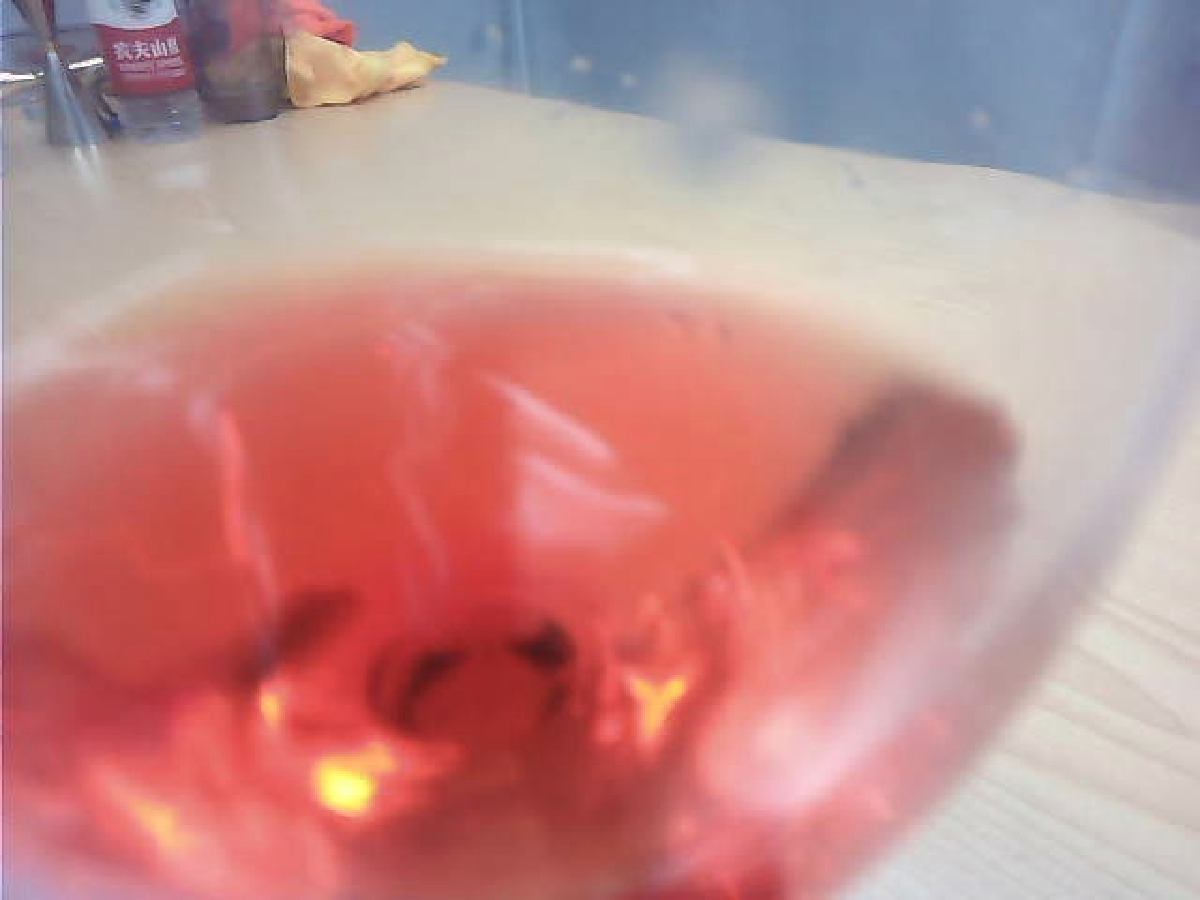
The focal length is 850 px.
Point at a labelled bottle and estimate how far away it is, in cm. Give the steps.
Position in the image: (147, 60)
Edges: (110, 76), (187, 55)
Span in pixels = √((187 - 110)² + (76 - 55)²) = 80 px
Actual span ≈ 5.8 cm
Depth = focal length · actual span / span in pixels = 850 · 5.8 / 80 = 61.6 cm
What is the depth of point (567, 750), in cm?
19.3
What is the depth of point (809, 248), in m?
0.49
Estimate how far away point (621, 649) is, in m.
0.22
